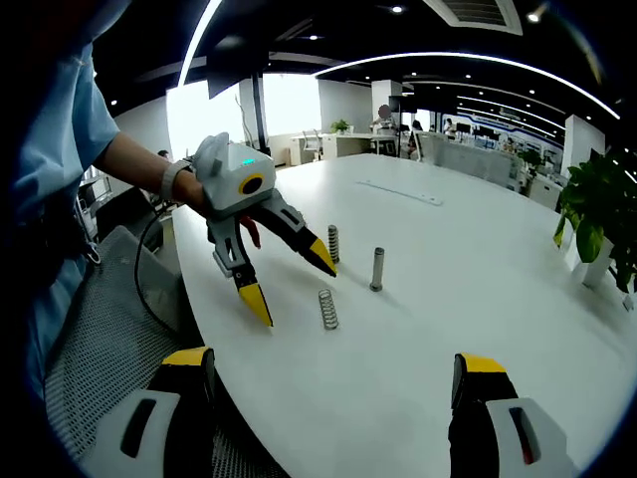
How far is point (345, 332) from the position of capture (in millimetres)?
216

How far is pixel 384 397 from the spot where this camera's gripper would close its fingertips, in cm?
8.4

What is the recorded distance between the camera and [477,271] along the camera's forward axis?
0.890 feet

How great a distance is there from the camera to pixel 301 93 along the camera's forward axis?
3.69 meters

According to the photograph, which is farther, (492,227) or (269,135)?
(269,135)

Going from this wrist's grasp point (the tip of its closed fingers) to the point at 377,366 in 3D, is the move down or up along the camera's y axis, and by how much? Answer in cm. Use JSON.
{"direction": "down", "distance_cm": 4.6}

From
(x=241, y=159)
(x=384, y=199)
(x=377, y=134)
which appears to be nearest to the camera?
(x=241, y=159)

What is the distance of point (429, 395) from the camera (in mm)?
143

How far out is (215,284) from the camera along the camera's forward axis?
29.0cm

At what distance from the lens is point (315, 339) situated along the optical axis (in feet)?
0.69

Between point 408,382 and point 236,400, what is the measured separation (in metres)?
0.16

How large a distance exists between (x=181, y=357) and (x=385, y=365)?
0.17 meters

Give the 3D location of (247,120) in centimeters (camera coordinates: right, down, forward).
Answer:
(-158.6, -265.2, 341.4)

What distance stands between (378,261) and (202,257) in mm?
319

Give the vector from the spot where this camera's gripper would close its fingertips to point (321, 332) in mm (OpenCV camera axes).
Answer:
(-9, 23, 92)

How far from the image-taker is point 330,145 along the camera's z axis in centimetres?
335.5

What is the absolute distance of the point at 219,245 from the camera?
20.6cm

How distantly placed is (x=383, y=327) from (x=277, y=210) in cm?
18.2

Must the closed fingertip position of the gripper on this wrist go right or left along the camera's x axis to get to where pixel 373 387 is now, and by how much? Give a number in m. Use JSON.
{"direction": "right", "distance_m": 0.038}

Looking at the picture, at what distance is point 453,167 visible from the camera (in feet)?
2.99

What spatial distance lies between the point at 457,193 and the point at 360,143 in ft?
11.10

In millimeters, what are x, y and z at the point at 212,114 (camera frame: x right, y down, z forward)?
(-2196, -2686, 2975)

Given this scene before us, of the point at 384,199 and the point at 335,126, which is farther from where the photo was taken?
the point at 335,126

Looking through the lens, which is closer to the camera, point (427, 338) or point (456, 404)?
point (456, 404)

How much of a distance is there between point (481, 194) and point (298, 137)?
4.12 metres

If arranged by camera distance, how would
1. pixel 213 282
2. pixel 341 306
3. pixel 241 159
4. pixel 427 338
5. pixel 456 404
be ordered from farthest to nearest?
pixel 213 282 > pixel 341 306 > pixel 427 338 > pixel 241 159 > pixel 456 404

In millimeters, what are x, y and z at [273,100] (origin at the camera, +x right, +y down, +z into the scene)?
(-1131, -3250, 3514)
